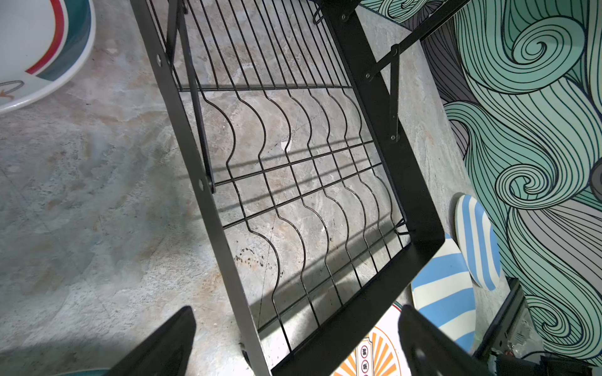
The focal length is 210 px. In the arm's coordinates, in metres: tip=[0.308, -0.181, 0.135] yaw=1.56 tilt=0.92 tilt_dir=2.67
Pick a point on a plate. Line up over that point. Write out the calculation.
Plate: pixel (47, 29)
Spot straight below the gripper: (230, 289)
Offset right in the picture ~ -0.163 m
Offset up in the picture ~ 0.184 m
Picture right, in the arm's axes = (cos(yaw), sin(yaw)) = (cos(1.56), sin(1.56)) = (0.011, 1.000)
Picture up, in the arm's axes = (-sin(yaw), cos(yaw)) = (-1.000, 0.011)
Move = offset right * picture right + offset up * picture up = -0.163 * (0.011, 1.000) + 0.184 * (-1.000, 0.011) = (-0.186, -0.161) m
New position = tip + move = (0.308, -0.181) + (-0.186, -0.161) = (0.122, -0.342) m
Length of the move = sqrt((-0.186)**2 + (-0.161)**2) = 0.246 m
Lined up before the move (within 0.02 m)? 0.246 >= 0.02, so no
